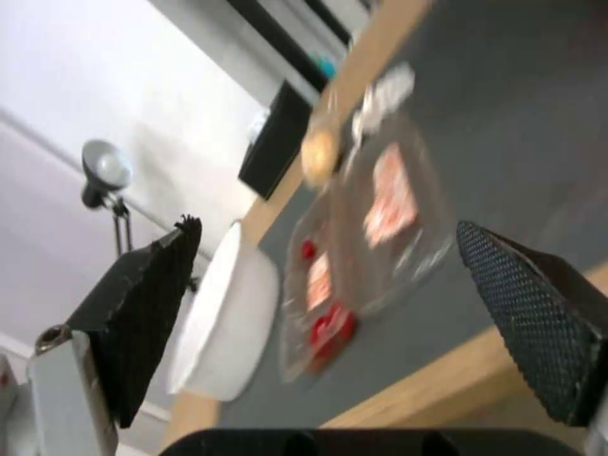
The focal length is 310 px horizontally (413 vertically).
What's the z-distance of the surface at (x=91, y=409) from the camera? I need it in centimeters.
6.1 cm

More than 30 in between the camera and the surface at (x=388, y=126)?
no

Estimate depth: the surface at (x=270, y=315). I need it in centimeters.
47.4 cm

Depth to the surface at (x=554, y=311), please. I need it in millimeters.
76 mm

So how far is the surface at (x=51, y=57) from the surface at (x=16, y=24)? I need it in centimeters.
8.2 cm

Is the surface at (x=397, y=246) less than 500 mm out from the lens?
yes

